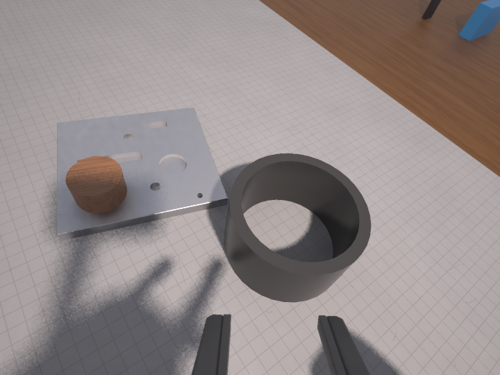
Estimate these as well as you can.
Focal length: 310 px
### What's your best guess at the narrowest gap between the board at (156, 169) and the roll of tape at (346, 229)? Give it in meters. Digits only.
0.007

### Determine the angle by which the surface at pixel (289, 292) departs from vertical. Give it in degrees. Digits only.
0

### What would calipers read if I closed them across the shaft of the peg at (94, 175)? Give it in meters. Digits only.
0.036

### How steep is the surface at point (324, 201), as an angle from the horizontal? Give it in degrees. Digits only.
90

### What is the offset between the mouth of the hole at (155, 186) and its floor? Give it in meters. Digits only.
0.005

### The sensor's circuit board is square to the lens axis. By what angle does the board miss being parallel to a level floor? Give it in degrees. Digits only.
38

